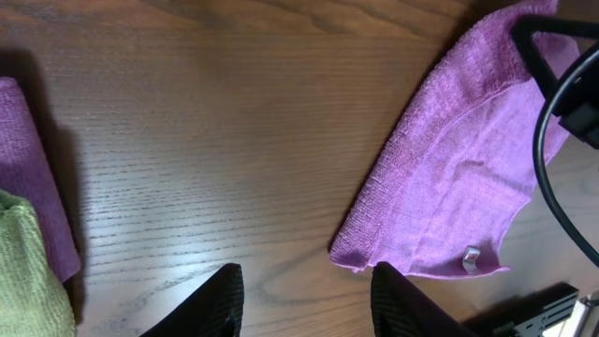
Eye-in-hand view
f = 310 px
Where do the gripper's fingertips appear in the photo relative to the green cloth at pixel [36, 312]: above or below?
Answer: above
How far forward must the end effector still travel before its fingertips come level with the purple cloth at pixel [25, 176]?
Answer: 69 millimeters
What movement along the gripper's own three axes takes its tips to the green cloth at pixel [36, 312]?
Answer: left: 142 millimeters, then down: 68 millimeters, then forward: 40 millimeters
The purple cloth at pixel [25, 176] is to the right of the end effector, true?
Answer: no
